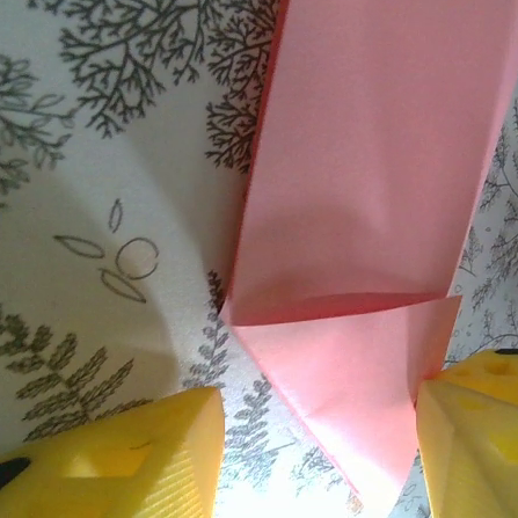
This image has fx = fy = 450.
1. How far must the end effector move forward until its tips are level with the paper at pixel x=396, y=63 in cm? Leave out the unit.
4.0
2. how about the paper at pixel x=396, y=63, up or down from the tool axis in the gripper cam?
up
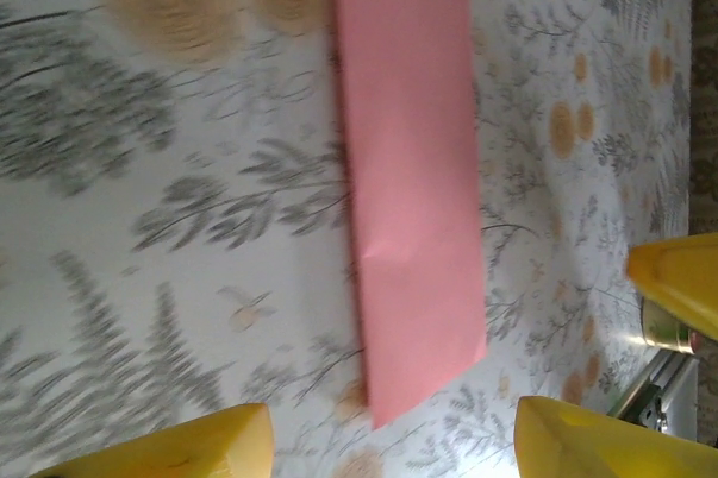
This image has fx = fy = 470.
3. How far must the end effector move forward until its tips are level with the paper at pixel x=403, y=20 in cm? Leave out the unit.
16.2
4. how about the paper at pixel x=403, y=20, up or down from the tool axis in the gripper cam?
up
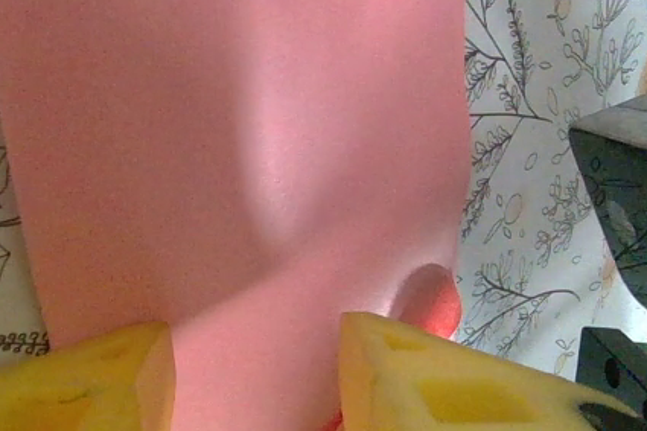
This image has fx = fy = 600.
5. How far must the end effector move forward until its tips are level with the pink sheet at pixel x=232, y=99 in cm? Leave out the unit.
1.4
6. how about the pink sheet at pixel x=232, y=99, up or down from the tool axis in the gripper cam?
up
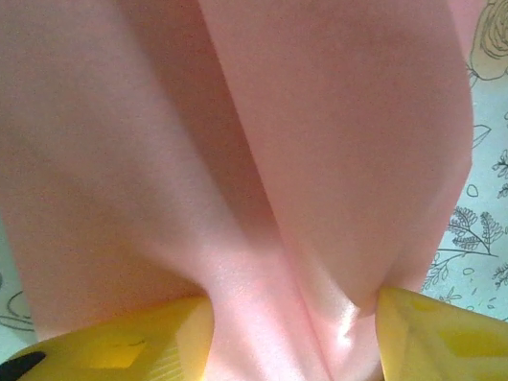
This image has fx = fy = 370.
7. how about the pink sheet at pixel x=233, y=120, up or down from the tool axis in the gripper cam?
up
